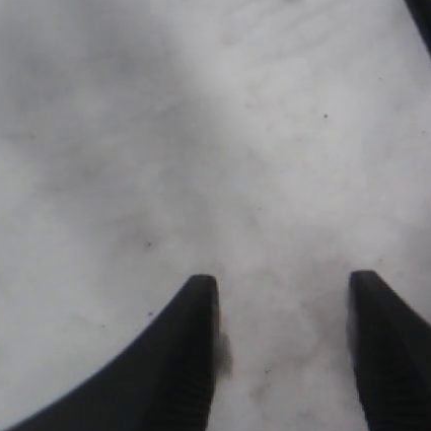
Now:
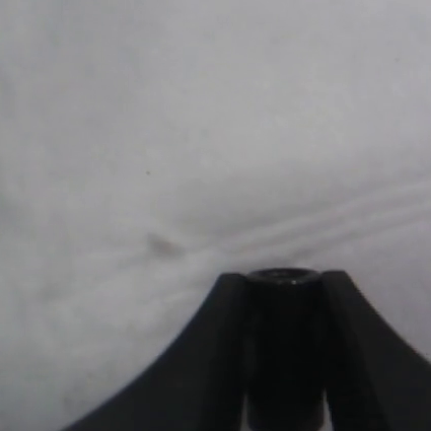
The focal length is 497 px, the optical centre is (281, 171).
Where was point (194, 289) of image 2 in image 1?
[321, 13]
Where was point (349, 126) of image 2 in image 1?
out of view
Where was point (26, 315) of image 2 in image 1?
[217, 60]
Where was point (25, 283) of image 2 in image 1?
[211, 39]
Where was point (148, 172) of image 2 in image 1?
out of view
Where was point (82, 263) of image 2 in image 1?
[243, 16]
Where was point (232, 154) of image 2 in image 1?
out of view
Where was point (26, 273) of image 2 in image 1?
[210, 32]
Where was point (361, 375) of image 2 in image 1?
on the gripper
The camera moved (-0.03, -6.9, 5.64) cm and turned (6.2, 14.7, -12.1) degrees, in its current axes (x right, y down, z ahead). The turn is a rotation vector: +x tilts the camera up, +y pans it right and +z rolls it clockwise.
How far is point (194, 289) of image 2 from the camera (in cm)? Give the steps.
Same point in image 1: (321, 13)
Lens distortion: small
Corrected for the turn = (321, 13) rotated by (-6.2, -14.7, 12.1) degrees = (220, 68)
Disparity in y = 68 − 289 = -221 px
Pixels from centre = 68 − 171 = -103 px
Depth = (focal length × move down − pixels from centre × move ahead) / disparity = (497 × (-6.9) − (-103) × 5.64) / (-221) = (-3429.3 − (-580.92)) / (-221) = -2848.38 / (-221) = 12.9 cm
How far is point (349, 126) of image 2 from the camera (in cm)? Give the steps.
Same point in image 1: out of view, so can't triangulate
Estimated depth ≈ 13.5 cm
